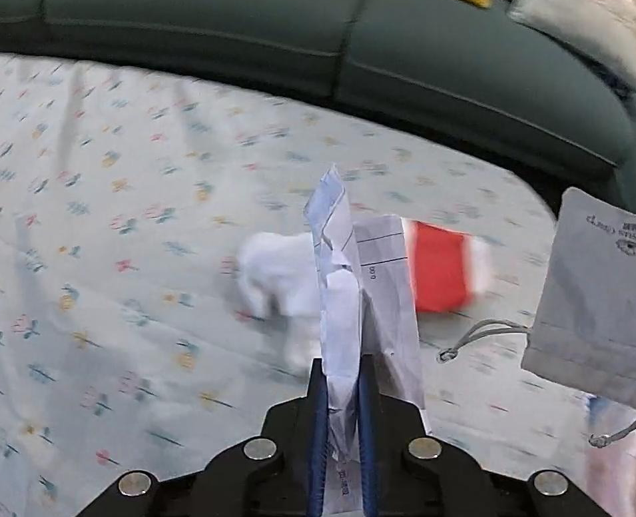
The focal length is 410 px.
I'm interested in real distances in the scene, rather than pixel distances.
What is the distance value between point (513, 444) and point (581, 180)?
84.1cm

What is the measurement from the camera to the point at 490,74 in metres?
0.699

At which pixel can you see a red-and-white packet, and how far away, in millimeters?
(441, 264), 287 millimeters

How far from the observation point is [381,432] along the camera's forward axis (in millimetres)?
83

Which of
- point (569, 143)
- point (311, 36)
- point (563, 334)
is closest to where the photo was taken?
point (563, 334)

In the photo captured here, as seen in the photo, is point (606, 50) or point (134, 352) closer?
point (134, 352)

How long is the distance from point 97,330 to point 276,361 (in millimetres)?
125

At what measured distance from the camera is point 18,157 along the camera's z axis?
30.2cm

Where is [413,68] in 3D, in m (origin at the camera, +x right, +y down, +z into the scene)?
(0.179, -0.364, 0.708)

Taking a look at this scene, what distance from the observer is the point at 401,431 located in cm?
8.4

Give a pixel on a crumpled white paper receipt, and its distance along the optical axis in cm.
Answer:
(341, 257), 11.7 cm

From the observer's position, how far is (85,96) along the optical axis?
357mm

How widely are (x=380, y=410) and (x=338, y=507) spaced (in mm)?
61

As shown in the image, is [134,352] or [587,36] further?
[587,36]

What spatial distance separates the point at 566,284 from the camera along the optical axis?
150 millimetres

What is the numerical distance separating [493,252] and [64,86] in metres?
0.474

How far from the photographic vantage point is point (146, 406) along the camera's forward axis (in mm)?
229

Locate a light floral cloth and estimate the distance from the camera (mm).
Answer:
(8, 230), 266 mm

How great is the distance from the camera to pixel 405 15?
2.302ft

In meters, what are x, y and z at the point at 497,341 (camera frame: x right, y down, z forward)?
(0.142, 0.066, 0.301)

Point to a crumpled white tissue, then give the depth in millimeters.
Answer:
(275, 277), 262 millimeters
